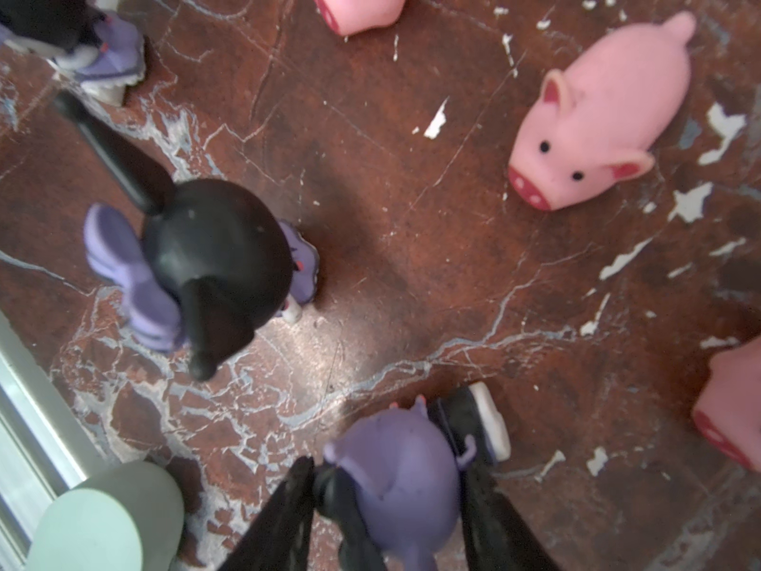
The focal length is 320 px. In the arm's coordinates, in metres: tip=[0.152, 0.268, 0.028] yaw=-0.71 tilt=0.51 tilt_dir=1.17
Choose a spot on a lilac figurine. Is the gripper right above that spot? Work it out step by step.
Lilac figurine: pixel (396, 457)
Where the gripper would land: (379, 471)
Offset right in the picture: about 0.006 m
Offset up in the picture: about 0.009 m
Picture right, in the arm's axes = (cos(yaw), sin(yaw)) = (cos(-0.71), sin(-0.71)) = (0.758, -0.652)
Picture up, in the arm's axes = (-sin(yaw), cos(yaw)) = (0.652, 0.758)
Move = offset right * picture right + offset up * picture up = 0.006 * (0.758, -0.652) + 0.009 * (0.652, 0.758) = (0.010, 0.003) m
Goal = tip + move = (0.152, 0.268) + (0.010, 0.003) = (0.162, 0.271) m
Distance to move = sqrt(0.010^2 + 0.003^2) = 0.010 m
Lined up (within 0.02 m)? 0.010 < 0.02, so yes
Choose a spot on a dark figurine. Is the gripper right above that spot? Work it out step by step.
Dark figurine: pixel (219, 268)
Where the gripper would land: (379, 471)
Offset right in the picture: about -0.029 m
Offset up in the picture: about 0.053 m
Picture right, in the arm's axes = (cos(yaw), sin(yaw)) = (cos(-0.71), sin(-0.71)) = (0.758, -0.652)
Picture up, in the arm's axes = (-sin(yaw), cos(yaw)) = (0.652, 0.758)
Move = offset right * picture right + offset up * picture up = -0.029 * (0.758, -0.652) + 0.053 * (0.652, 0.758) = (0.013, 0.059) m
Goal = tip + move = (0.152, 0.268) + (0.013, 0.059) = (0.165, 0.327) m
Distance to move = sqrt(0.013^2 + 0.059^2) = 0.060 m
Lined up (within 0.02 m)? 0.060 >= 0.02, so no
